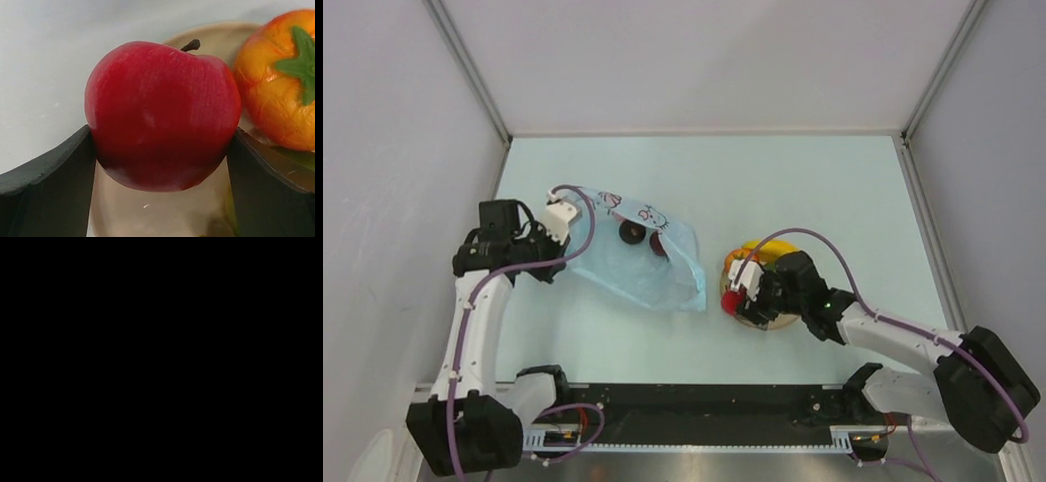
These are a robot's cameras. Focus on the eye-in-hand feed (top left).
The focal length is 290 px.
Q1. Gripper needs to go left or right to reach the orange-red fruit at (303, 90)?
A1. right

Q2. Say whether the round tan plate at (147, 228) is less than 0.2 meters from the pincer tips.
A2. yes

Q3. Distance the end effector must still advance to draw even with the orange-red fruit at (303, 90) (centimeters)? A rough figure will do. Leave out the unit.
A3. 1

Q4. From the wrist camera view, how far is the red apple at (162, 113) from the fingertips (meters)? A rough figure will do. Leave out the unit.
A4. 0.04

